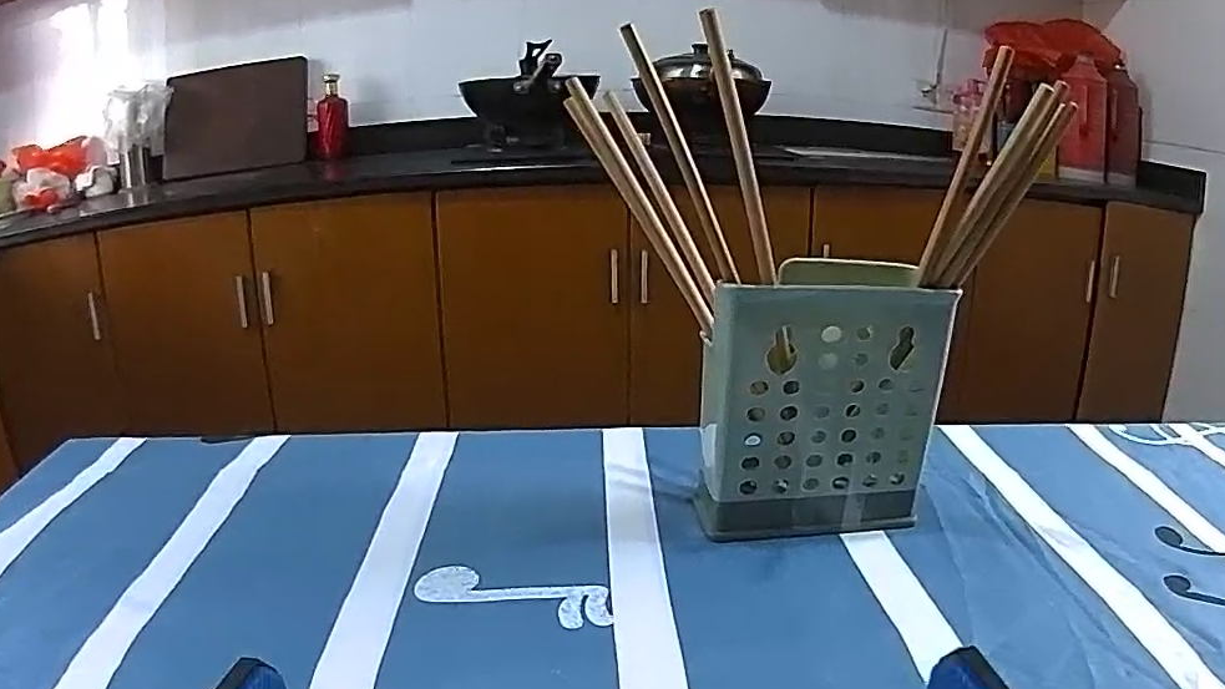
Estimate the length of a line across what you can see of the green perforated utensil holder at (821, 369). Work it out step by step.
Actual span: about 15.7 cm
Edges: (820, 533), (835, 260)
Span in the image = sqrt((835 - 820)^2 + (533 - 260)^2) = 273 px
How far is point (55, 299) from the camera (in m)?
1.372
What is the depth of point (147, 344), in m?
1.445
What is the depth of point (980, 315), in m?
1.633
